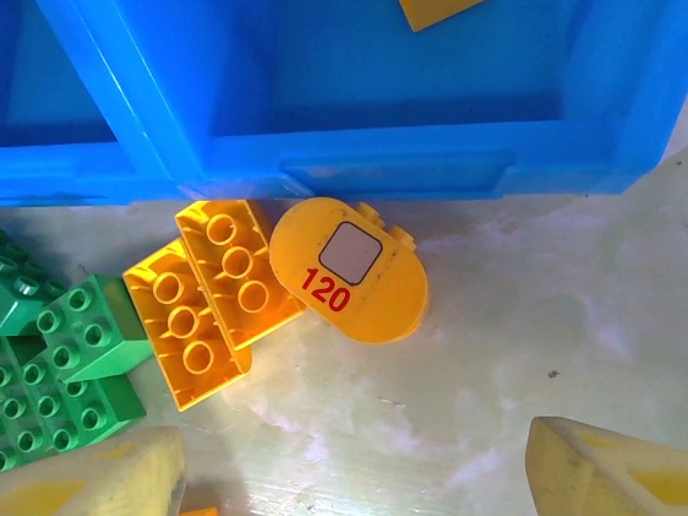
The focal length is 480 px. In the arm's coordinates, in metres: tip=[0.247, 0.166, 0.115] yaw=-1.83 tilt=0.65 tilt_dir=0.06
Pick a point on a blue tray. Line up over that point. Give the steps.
Blue tray: at (355, 166)
Spot straight below the gripper: (415, 392)
Offset right in the image ≈ -0.010 m
Offset up in the image ≈ 0.076 m
Image right, in the arm's axes = (cos(yaw), sin(yaw)) = (cos(-1.83), sin(-1.83)) = (-0.256, -0.967)
Image up, in the arm's axes = (-sin(yaw), cos(yaw)) = (0.967, -0.256)
Move = offset right × image right + offset up × image up = -0.010 × (-0.256, -0.967) + 0.076 × (0.967, -0.256) = (0.076, -0.010) m
Target = tip + move = (0.247, 0.166) + (0.076, -0.010) = (0.323, 0.156) m
Distance to move = √(0.076² + (-0.010)²) = 0.077 m
Lined up before moving (within 0.02 m)? 0.077 ≥ 0.02, so no
